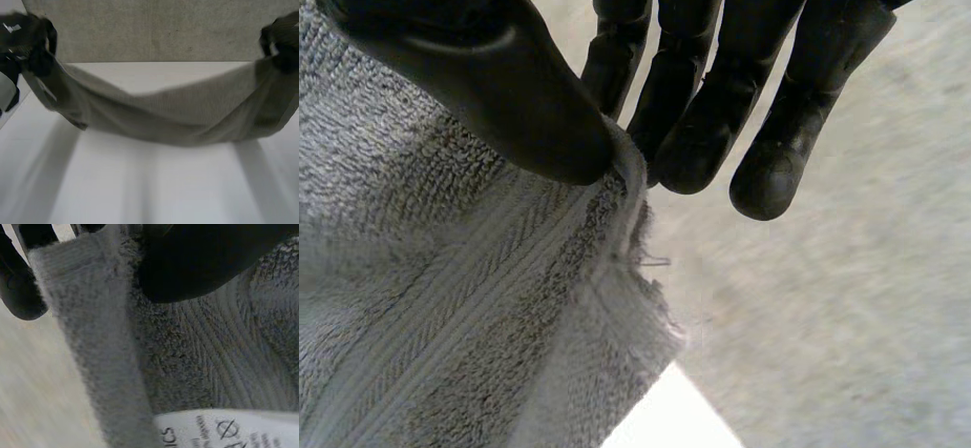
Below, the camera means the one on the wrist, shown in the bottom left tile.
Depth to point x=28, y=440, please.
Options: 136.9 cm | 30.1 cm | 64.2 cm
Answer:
64.2 cm
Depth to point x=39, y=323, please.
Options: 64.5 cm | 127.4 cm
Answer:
64.5 cm
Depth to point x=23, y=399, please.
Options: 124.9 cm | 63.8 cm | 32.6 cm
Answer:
63.8 cm
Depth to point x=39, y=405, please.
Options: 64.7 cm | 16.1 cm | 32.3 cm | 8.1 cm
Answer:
64.7 cm
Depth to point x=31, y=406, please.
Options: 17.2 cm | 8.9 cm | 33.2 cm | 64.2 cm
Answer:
64.2 cm
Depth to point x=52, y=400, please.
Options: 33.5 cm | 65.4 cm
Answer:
65.4 cm
